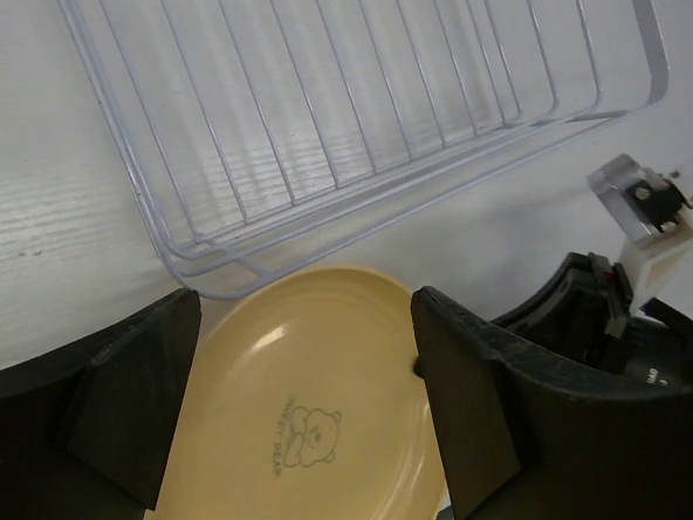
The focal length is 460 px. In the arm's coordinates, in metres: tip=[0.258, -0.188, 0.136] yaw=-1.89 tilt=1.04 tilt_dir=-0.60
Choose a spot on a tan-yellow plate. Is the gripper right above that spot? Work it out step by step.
Tan-yellow plate: at (303, 425)
Spot straight below the gripper: (220, 292)
Gap right in the picture ≈ 0.052 m
Gap up in the picture ≈ -0.081 m
Picture right, in the arm's axes = (cos(yaw), sin(yaw)) = (cos(-1.89), sin(-1.89)) = (-0.314, -0.949)
Picture up, in the arm's axes = (-sin(yaw), cos(yaw)) = (0.949, -0.314)
Move = gap right * picture right + gap up * picture up = 0.052 * (-0.314, -0.949) + (-0.081) * (0.949, -0.314) = (-0.093, -0.024) m
Goal = tip + move = (0.258, -0.188) + (-0.093, -0.024) = (0.165, -0.212) m
Distance to move = sqrt((-0.093)^2 + (-0.024)^2) = 0.096 m
Lined up (within 0.02 m)? 0.096 >= 0.02, so no
